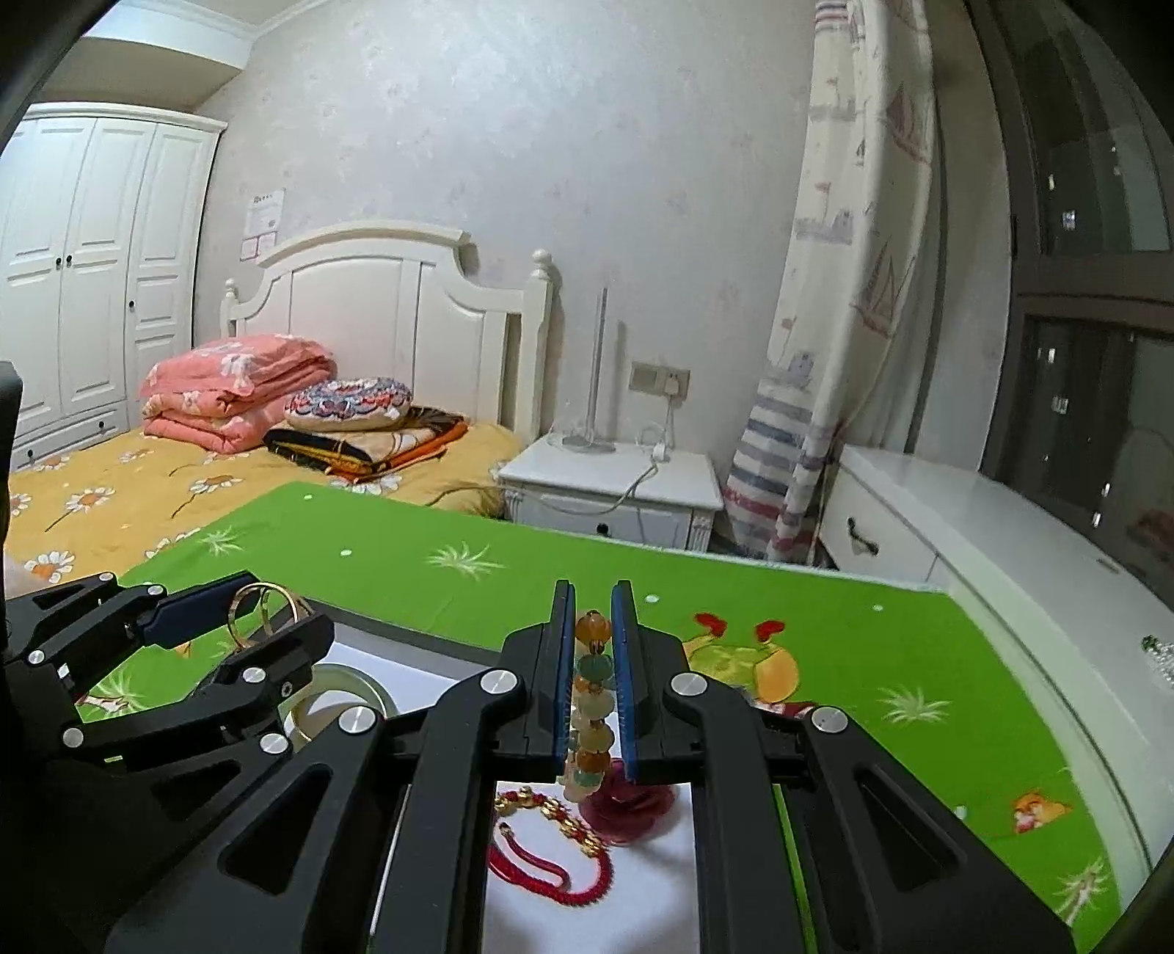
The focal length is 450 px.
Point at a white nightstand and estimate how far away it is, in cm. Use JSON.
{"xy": [556, 488], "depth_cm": 104.6}
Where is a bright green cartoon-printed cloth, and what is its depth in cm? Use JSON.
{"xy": [902, 660], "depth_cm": 28.5}
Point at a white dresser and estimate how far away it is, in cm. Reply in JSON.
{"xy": [955, 551], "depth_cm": 39.1}
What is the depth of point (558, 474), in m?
1.093
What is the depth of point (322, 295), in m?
1.373
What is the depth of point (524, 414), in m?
1.399
